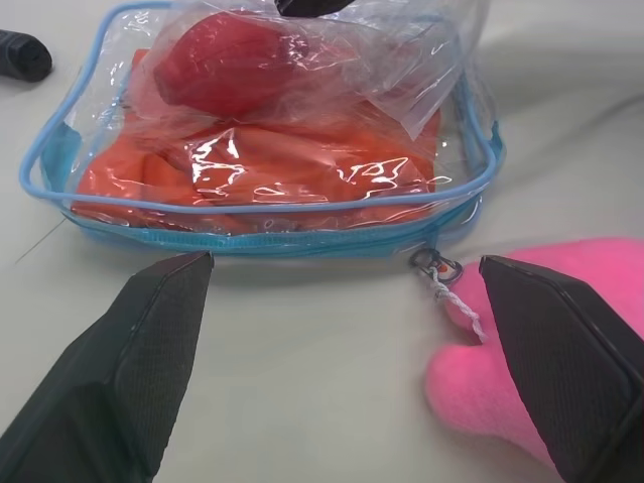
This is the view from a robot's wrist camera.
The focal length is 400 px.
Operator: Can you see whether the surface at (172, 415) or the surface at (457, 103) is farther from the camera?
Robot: the surface at (457, 103)
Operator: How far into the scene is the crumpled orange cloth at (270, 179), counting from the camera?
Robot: 20.1 centimetres
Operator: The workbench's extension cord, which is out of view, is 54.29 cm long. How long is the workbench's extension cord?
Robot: 54.29 cm
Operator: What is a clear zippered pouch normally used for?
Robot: It is used to store and carry small items while keeping them visible.
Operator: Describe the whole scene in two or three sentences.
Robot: A clear pouch with blue trim sits on a pale surface, with orange-red material inside it and a clear plastic bag holding something red on top. A soft pink object with a metal ring and a cord lies to the right, and part of a black object shows at the upper left. Two dark gripper fingers reach in from the lower corners.
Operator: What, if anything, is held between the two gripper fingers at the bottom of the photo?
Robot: Nothing is held between them; the fingers are open with bare tabletop showing in the gap.
